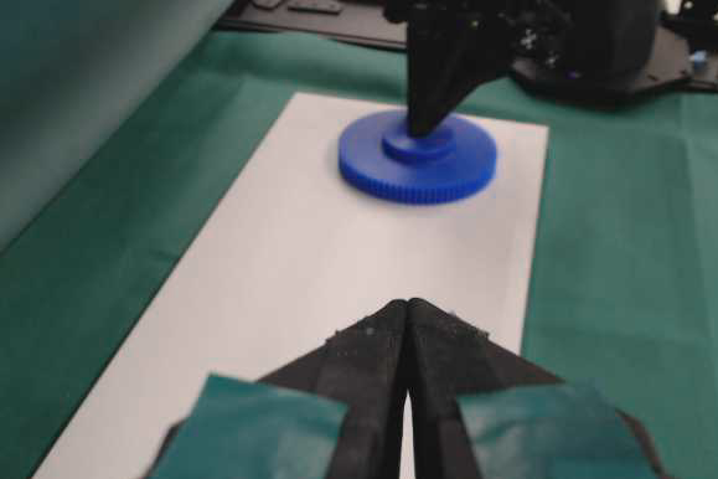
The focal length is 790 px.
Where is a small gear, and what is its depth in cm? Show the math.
Location: (418, 169)
Endpoints: (338, 149), (495, 167)
Size in pixels = sqrt((495 - 338)**2 + (167 - 149)**2) = 158 px
Real size ~ 11.1 cm
Distance = focal length * real size / size in pixels = 790 * 11.1 / 158 = 55.5 cm
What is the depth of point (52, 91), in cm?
53.0
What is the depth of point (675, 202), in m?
0.549
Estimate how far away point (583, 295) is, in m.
0.465
